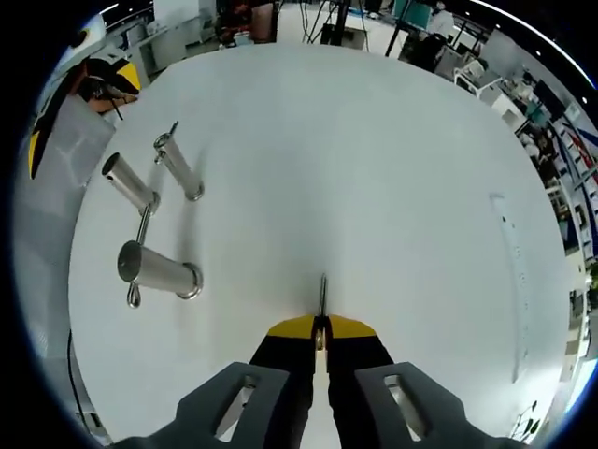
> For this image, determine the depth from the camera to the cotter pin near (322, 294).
About 5.0 in
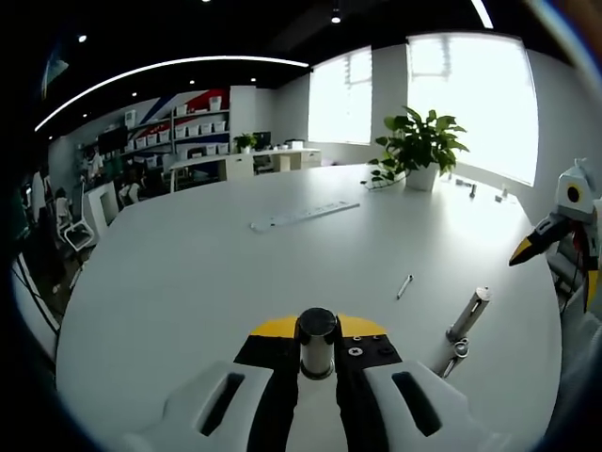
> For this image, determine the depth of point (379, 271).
About 10.7 in
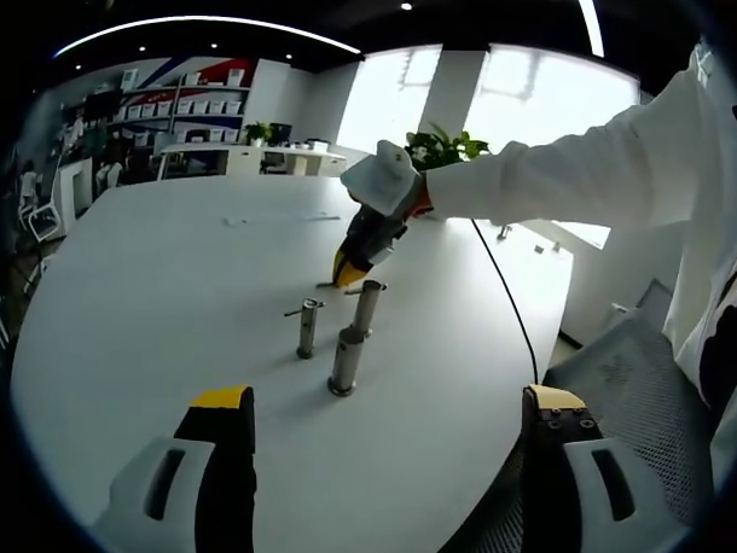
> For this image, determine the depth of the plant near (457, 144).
About 31.5 in
